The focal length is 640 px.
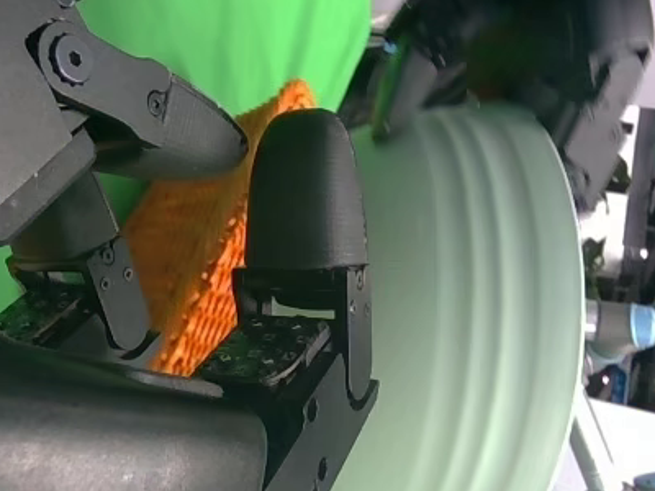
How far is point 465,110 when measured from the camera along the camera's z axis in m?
0.269

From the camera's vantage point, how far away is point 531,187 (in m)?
0.236

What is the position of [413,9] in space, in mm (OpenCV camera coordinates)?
(36, -100, 276)

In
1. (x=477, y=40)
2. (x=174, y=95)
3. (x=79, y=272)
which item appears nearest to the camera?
(x=174, y=95)

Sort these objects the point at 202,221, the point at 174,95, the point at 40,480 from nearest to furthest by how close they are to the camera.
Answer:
1. the point at 40,480
2. the point at 174,95
3. the point at 202,221

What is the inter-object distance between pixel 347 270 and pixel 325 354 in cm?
1.9

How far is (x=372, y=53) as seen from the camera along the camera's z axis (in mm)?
1299

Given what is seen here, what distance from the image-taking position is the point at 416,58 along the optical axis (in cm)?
27.2

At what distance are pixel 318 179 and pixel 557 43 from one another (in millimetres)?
167

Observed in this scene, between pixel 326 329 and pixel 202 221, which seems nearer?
pixel 326 329

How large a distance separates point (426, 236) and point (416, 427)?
0.230ft

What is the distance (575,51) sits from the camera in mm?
261

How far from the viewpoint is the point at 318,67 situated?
677 mm

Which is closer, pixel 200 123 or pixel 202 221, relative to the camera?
pixel 200 123

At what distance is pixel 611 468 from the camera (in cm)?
160.2

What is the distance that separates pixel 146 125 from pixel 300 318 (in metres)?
0.055

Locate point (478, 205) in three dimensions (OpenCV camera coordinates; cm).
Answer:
(5.4, -1.4, 23.5)

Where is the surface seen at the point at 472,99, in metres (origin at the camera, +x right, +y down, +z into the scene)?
(0.065, -0.066, 0.295)

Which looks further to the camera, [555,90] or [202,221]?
[202,221]

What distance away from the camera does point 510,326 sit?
226 millimetres

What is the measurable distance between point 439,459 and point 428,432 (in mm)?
11

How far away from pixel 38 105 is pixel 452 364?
16.8cm

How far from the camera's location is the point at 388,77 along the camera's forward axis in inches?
10.80
